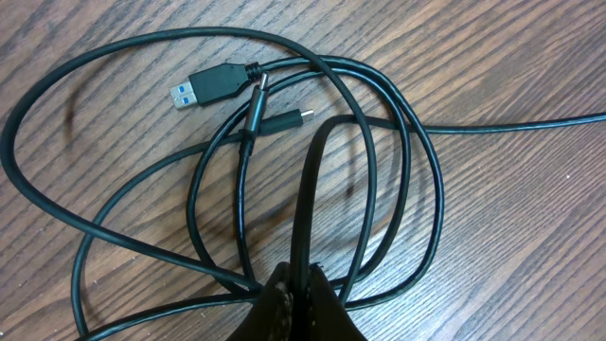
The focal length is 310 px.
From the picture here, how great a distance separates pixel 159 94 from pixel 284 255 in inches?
4.44

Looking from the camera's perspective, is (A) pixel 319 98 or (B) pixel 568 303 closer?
(A) pixel 319 98

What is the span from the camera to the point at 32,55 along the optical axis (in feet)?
0.50

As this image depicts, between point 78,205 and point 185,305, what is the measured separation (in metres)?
0.08

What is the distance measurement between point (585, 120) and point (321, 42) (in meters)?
0.17

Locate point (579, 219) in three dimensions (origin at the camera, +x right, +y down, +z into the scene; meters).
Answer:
(0.182, 0.031, 0.202)

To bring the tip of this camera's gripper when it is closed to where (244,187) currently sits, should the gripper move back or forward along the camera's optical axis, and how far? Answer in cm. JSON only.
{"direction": "forward", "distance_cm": 7.8}

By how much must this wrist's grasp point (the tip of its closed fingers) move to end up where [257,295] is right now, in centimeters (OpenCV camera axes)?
(-2.6, 3.5, 7.6)

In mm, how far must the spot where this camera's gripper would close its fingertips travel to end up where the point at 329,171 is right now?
91

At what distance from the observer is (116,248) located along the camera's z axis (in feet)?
0.56

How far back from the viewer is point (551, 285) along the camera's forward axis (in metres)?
0.21

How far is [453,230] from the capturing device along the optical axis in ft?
0.63

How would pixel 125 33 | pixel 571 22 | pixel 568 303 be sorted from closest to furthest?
1. pixel 125 33
2. pixel 571 22
3. pixel 568 303

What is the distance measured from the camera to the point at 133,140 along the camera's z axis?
16.3 cm

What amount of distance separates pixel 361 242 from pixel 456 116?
94 millimetres

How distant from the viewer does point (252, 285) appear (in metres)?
0.17

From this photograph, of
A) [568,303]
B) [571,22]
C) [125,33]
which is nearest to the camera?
[125,33]

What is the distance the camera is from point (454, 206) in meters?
0.19

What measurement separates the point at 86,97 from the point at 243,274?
0.13 meters

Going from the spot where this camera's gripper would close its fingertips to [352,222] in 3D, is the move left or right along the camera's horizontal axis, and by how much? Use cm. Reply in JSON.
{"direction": "right", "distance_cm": 3.0}

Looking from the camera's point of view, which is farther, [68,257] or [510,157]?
[510,157]

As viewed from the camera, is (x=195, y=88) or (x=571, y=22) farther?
(x=571, y=22)

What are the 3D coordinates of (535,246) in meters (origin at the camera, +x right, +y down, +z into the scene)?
(0.152, 0.049, 0.201)

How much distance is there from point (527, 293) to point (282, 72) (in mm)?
215

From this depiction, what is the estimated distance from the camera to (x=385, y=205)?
185mm

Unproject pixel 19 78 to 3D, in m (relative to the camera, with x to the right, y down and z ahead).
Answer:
(-0.144, -0.047, 0.154)

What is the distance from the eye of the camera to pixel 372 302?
7.37 inches
